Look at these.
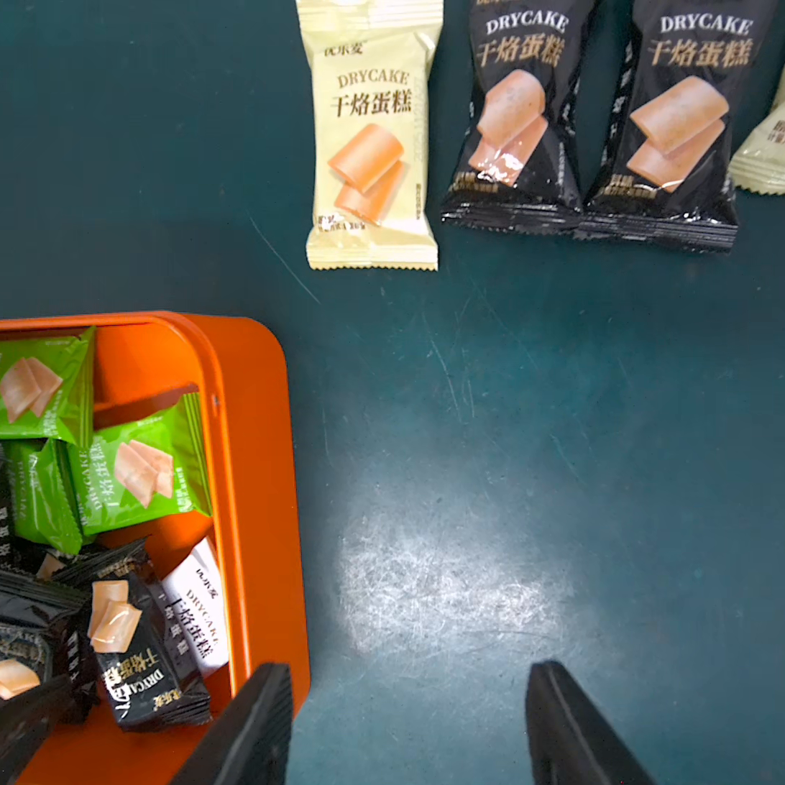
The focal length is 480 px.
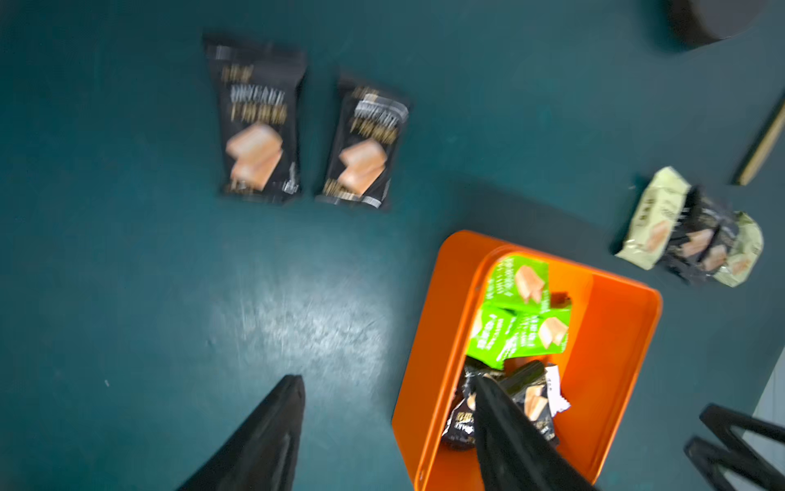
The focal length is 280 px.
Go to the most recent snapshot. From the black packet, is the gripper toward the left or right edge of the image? right
